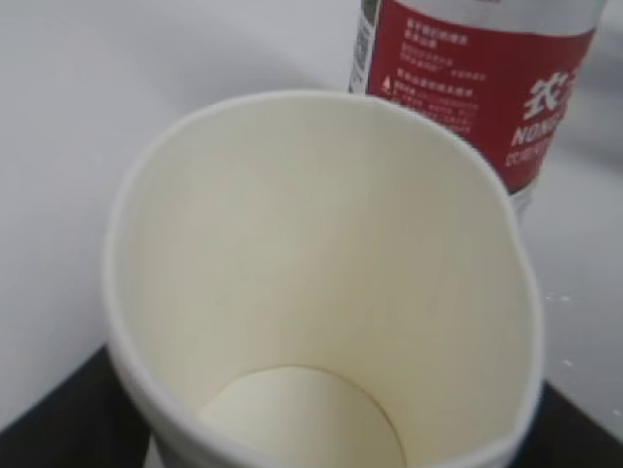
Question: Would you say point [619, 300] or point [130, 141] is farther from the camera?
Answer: Point [130, 141]

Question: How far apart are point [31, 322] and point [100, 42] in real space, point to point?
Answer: 16cm

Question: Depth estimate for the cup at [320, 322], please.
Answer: 15cm

